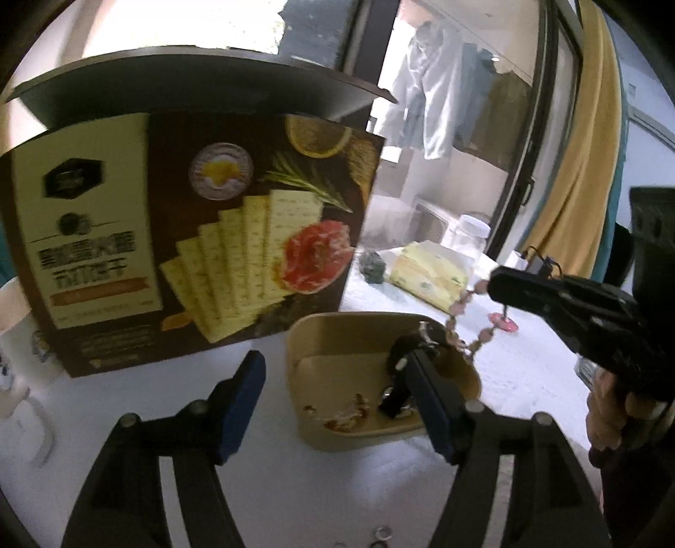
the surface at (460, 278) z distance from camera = 13.8 in
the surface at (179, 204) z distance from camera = 5.5 in
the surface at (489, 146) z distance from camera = 46.6 in
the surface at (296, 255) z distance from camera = 8.8 in
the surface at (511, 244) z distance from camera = 38.6 in
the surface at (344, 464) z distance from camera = 6.6 in
